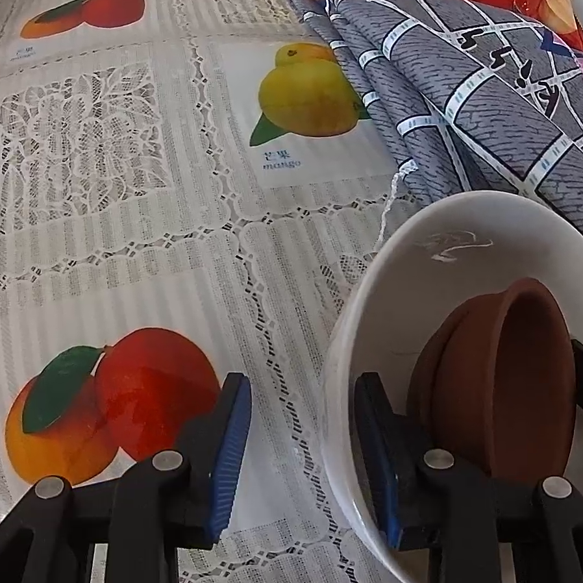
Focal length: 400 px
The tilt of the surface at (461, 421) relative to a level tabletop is 78°.
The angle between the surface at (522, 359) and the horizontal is 40°.
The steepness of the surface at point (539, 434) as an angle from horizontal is 24°.
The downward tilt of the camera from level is 68°.
